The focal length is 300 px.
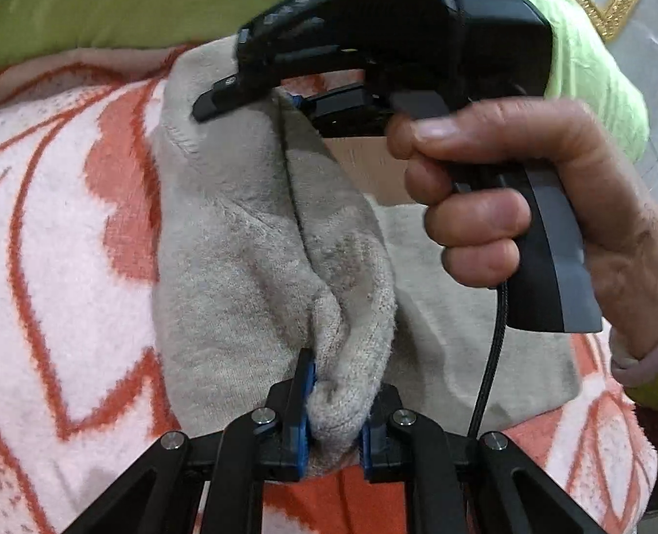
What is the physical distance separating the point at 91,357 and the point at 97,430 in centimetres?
4.3

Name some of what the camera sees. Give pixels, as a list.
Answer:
- orange-and-white patterned blanket (48,257)

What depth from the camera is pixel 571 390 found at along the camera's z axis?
19.4 cm

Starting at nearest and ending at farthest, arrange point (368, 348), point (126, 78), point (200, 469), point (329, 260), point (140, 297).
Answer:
point (200, 469) → point (368, 348) → point (329, 260) → point (140, 297) → point (126, 78)

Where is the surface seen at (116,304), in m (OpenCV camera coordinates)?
(-0.127, 0.021, 0.146)

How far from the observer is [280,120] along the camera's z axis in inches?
5.36

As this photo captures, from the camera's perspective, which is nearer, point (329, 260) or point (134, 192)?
point (329, 260)

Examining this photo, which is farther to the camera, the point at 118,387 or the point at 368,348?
the point at 118,387

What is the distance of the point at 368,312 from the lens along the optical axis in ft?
0.32

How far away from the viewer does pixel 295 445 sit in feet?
0.20

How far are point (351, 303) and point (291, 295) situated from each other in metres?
0.02

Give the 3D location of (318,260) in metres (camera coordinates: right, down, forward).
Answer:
(-0.004, -0.003, 0.115)

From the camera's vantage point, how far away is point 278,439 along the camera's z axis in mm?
65

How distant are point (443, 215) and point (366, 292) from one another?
0.122 feet

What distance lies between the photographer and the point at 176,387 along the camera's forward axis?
0.353 ft

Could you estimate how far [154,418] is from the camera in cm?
12.9

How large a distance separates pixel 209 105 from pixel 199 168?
37 millimetres

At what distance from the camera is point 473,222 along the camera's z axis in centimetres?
8.7
